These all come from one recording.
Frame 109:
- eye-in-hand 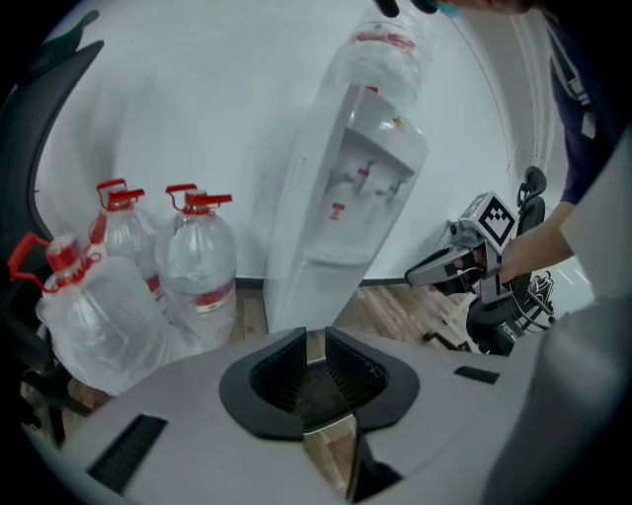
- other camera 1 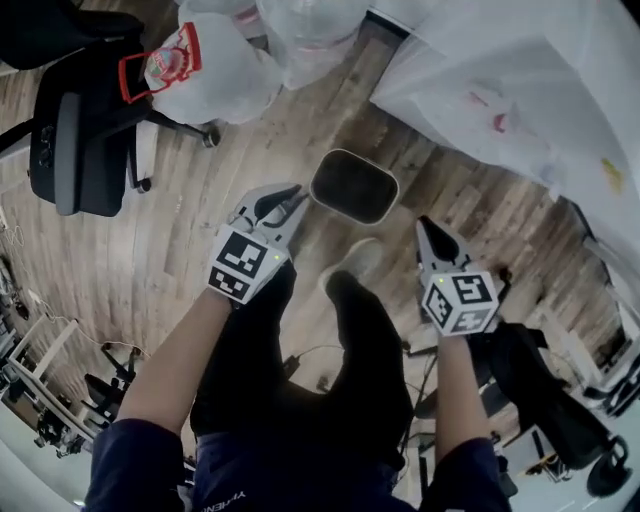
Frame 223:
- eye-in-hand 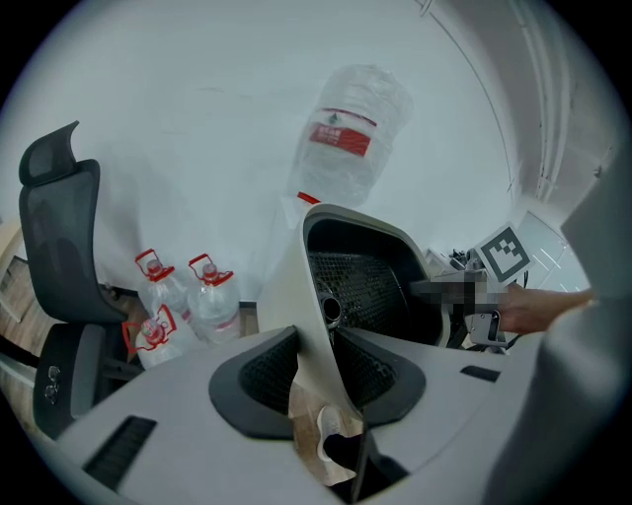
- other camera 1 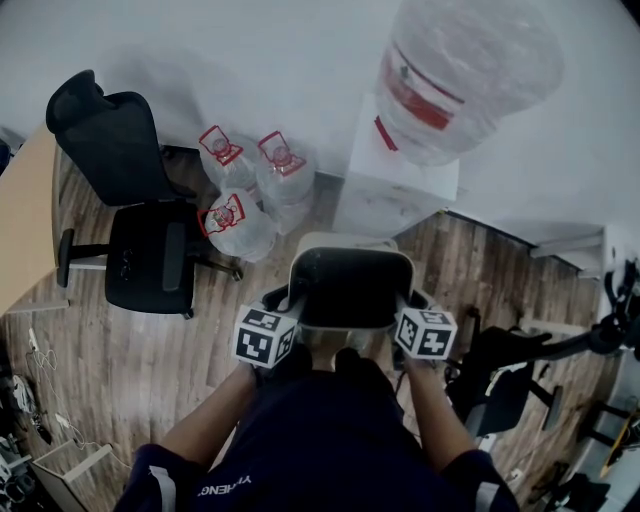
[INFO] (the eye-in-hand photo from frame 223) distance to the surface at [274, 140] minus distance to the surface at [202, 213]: -3.0 inches.
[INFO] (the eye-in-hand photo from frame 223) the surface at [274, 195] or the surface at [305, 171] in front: The surface at [305, 171].
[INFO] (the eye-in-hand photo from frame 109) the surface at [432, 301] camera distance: 49.9 inches.
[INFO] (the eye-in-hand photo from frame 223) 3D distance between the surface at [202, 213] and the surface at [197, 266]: 10.6 inches.
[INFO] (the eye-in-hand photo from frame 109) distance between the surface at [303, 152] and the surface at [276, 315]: 20.8 inches.
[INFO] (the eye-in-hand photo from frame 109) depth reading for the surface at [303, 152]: 13.3 inches.
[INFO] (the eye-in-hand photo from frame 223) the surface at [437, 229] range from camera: 41.5 inches.
